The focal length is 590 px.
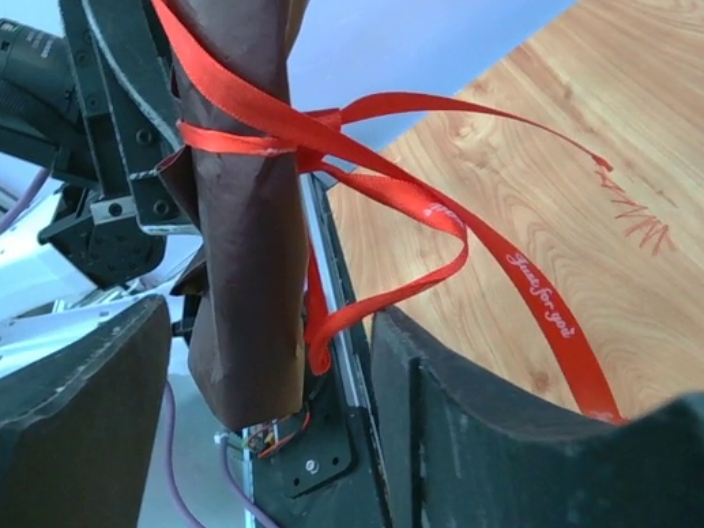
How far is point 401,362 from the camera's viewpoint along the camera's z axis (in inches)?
4.28

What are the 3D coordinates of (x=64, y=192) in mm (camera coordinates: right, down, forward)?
(-187, -46, 361)

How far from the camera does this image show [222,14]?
118mm

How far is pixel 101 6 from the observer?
21.1 cm

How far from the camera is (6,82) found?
277 mm

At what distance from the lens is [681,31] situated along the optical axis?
0.494 metres

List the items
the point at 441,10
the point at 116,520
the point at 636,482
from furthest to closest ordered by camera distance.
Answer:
the point at 441,10 → the point at 116,520 → the point at 636,482

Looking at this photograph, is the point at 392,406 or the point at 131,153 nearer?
the point at 392,406

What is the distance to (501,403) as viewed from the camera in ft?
0.274

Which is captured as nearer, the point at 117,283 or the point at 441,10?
the point at 117,283

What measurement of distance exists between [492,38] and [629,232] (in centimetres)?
33.5

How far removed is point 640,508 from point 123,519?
9.8cm

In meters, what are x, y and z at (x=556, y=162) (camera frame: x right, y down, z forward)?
(0.168, -0.085, 0.501)

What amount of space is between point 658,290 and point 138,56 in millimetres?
344

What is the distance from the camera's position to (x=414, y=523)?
99 mm

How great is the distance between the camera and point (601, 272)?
0.424 metres

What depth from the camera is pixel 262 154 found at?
0.131m

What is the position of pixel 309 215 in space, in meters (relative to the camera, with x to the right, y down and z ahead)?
(-0.052, -0.058, 0.693)

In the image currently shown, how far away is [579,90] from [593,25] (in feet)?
0.273

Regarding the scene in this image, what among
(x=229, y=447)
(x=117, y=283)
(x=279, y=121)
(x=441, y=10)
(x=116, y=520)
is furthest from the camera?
(x=441, y=10)

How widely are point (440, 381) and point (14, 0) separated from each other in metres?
0.629

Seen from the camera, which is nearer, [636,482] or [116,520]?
[636,482]

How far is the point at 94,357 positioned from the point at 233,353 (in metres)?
0.062
